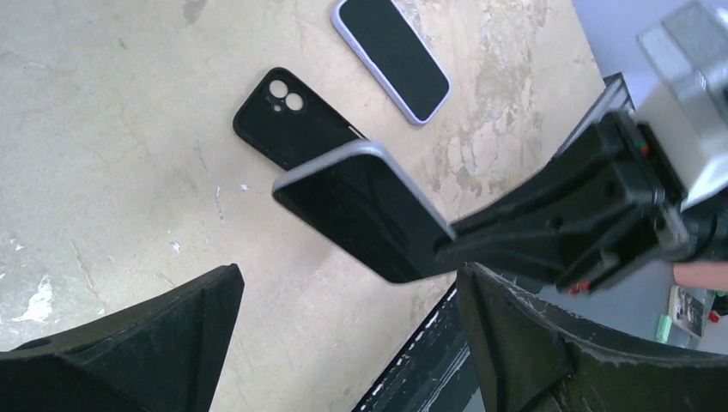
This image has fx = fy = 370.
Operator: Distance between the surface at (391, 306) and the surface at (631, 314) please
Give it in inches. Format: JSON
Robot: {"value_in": 20}
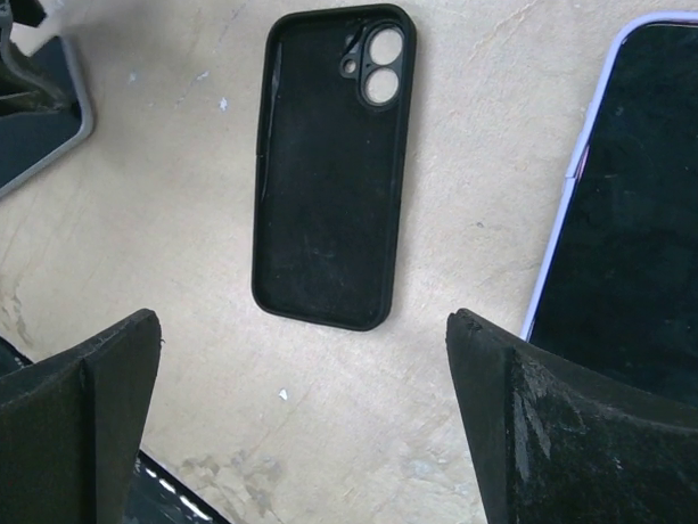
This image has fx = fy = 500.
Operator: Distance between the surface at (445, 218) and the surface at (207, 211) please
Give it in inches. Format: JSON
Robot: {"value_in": 5}
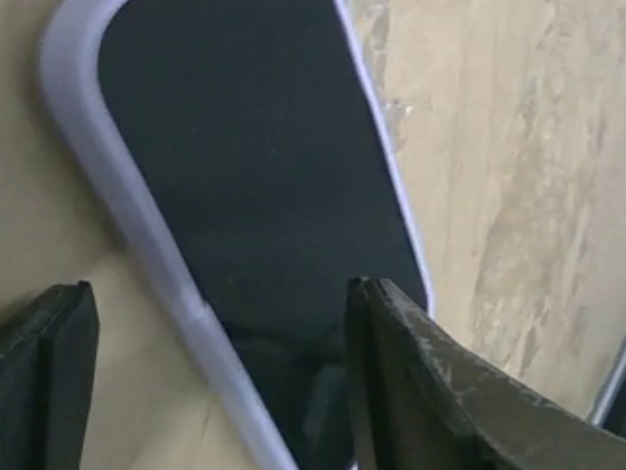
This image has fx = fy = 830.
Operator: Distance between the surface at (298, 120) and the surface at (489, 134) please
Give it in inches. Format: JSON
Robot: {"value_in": 5}
